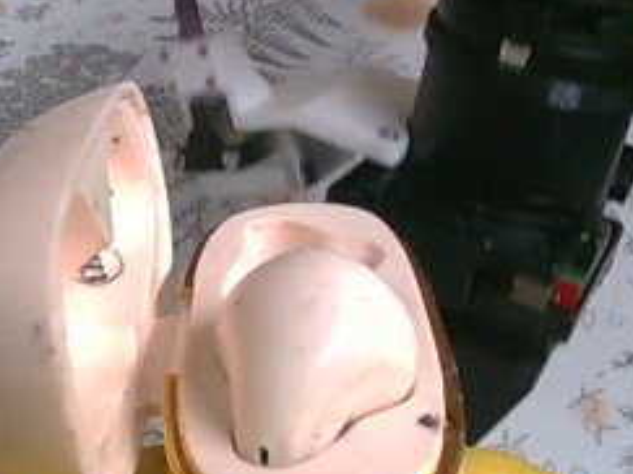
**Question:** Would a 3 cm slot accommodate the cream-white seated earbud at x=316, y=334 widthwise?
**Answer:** Yes.

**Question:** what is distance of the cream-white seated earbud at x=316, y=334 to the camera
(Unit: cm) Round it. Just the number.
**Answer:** 7

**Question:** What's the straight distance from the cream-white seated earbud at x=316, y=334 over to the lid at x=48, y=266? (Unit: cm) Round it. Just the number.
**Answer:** 2

